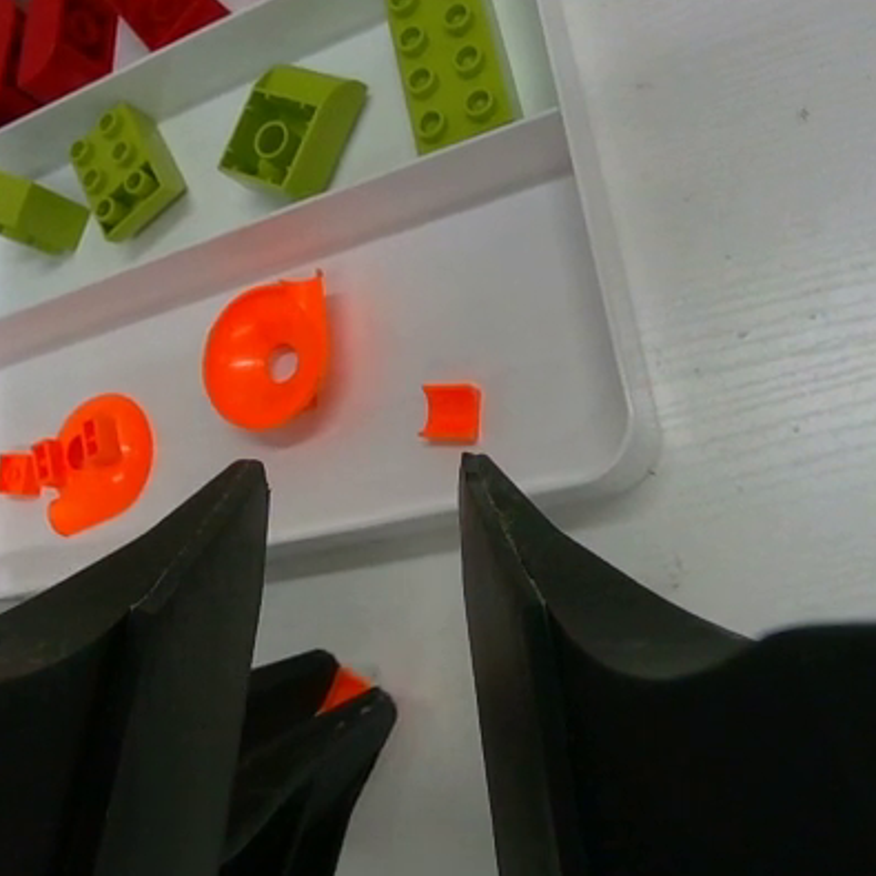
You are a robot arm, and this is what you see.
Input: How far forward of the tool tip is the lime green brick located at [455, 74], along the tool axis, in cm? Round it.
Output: 16
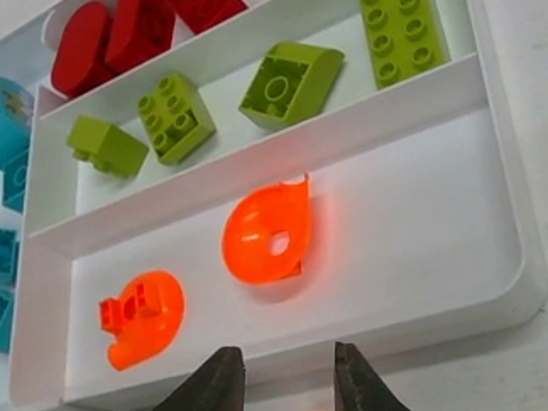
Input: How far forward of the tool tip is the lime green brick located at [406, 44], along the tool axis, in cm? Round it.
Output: 18
